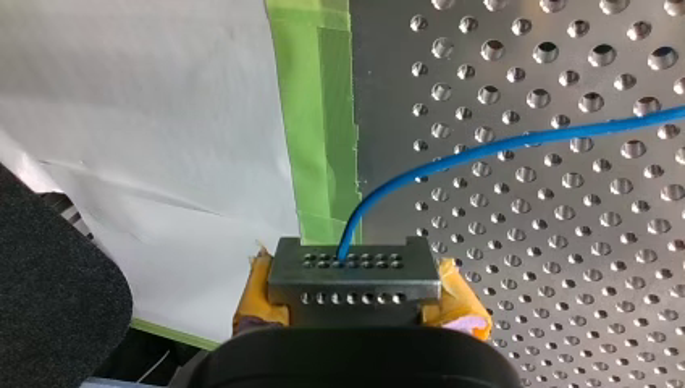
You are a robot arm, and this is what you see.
How much more depth does the sheet at <147, 122> have than the bench at <567, 243>? Tell me briefly.
I'd say 7.6 cm.
distance from camera to the surface at <175, 348>? Tell me briefly.
About 96.5 cm from the camera.
I'm wondering how far the sheet at <147, 122> is from the bench at <567, 243>. Tell me briefly.
Roughly 26.8 cm in a straight line.
Let me know the depth of the surface at <97, 272>. Tell me briefly.
The surface at <97, 272> sits about 48.8 cm away.
